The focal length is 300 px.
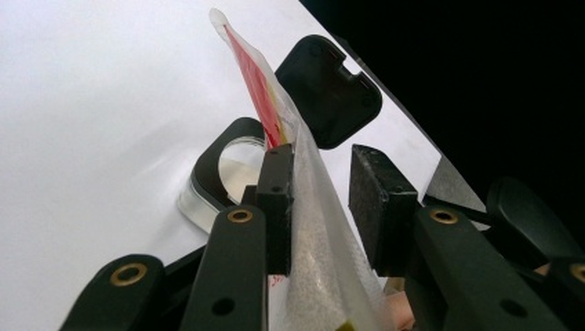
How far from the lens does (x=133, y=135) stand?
10.52 inches

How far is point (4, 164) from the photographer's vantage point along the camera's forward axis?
0.711ft

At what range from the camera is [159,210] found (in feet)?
0.841

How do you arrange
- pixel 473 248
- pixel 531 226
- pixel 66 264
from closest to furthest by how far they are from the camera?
pixel 473 248 → pixel 66 264 → pixel 531 226

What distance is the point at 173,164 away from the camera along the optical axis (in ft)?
0.903

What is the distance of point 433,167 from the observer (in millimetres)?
456

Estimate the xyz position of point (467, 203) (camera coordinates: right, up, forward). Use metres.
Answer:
(0.817, -0.177, 1.397)

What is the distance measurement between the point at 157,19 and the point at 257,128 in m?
0.194

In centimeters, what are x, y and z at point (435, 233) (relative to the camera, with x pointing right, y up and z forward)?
(3.2, -1.5, 6.7)

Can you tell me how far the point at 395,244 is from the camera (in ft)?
0.266

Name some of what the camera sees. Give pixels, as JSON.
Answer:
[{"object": "clear container", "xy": [224, 177]}, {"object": "clear plastic bag", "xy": [313, 228]}]

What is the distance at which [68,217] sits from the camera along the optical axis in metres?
0.224

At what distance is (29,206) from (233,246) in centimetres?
23.5

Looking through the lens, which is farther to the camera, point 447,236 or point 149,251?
point 149,251

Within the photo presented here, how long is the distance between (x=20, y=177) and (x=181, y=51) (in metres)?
0.185

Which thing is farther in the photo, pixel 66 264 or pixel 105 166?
pixel 105 166

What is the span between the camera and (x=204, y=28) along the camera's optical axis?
13.64 inches

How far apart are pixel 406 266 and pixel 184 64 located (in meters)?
0.310
